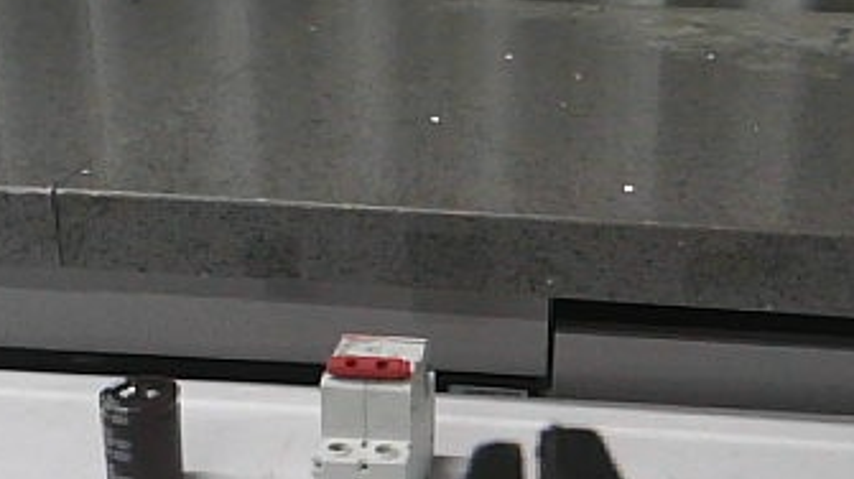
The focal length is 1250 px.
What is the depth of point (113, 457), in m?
0.496
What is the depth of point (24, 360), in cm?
62.3
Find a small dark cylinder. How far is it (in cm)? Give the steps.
Pixel: (136, 408)
Edge pixels: (106, 447), (179, 440)
Apparent span = √((179 − 106)² + (447 − 440)²) = 73 px
True span ≈ 2.8 cm
Depth = focal length × true span ÷ apparent span = 1250 × 2.8 ÷ 73 = 47.9 cm
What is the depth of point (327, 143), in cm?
66.0
